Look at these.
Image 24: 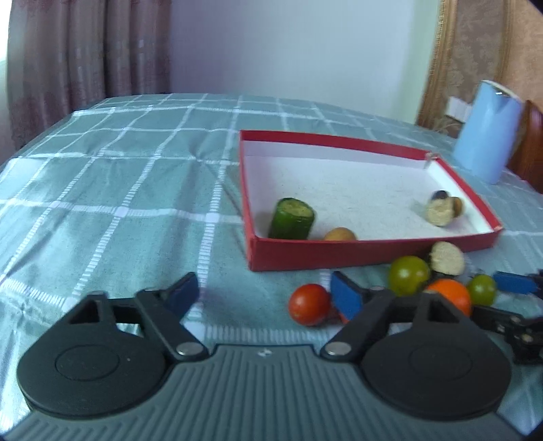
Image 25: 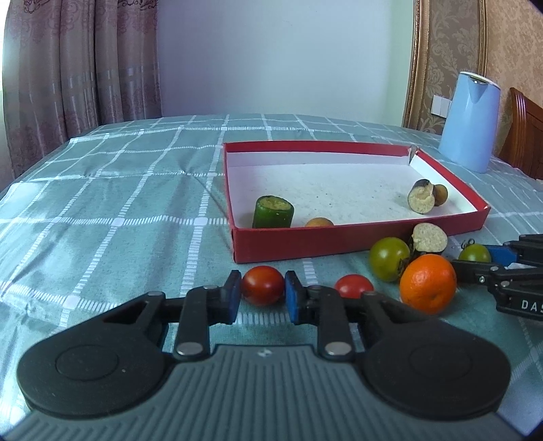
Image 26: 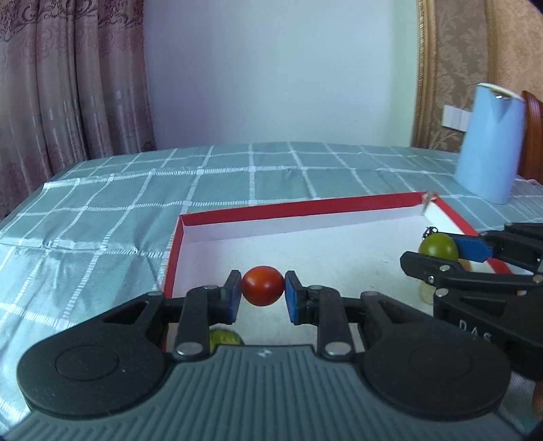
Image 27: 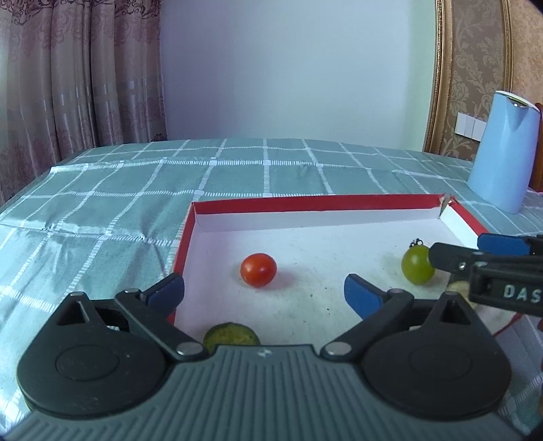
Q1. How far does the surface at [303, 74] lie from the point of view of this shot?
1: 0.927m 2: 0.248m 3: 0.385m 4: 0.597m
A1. 1: 0.927m

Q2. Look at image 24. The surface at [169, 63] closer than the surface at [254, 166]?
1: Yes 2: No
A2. 2: No

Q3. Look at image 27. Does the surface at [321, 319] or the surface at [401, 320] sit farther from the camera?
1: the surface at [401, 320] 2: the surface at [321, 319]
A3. 2: the surface at [321, 319]

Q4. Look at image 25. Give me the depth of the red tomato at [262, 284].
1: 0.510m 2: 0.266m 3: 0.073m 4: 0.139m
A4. 4: 0.139m

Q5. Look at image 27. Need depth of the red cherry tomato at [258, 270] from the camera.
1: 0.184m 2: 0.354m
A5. 1: 0.184m

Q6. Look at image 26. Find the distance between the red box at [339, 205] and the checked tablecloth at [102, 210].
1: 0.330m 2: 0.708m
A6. 1: 0.330m

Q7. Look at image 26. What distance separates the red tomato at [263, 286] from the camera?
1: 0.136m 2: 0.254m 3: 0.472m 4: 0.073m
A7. 1: 0.136m

